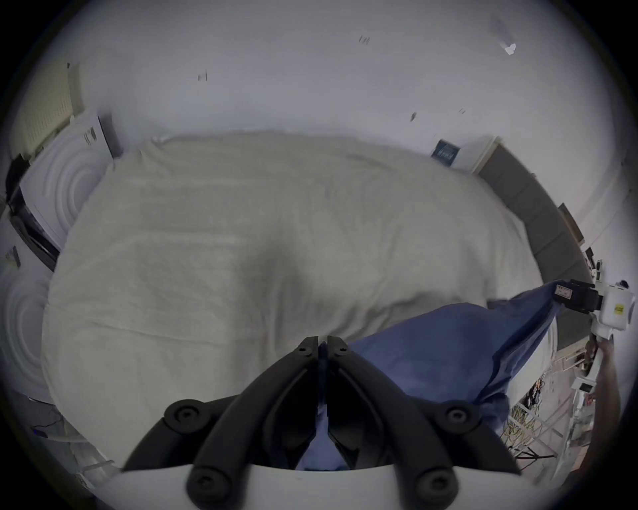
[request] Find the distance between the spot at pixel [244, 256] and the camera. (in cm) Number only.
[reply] 35.2
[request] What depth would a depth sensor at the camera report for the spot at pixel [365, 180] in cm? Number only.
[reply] 55.2
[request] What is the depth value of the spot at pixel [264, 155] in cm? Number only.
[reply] 53.7
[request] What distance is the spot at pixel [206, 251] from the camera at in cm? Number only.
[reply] 34.0
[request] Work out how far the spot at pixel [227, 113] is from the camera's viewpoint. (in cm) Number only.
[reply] 63.5
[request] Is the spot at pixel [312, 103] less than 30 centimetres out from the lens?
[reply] No
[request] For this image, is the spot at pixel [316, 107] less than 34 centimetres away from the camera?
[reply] No
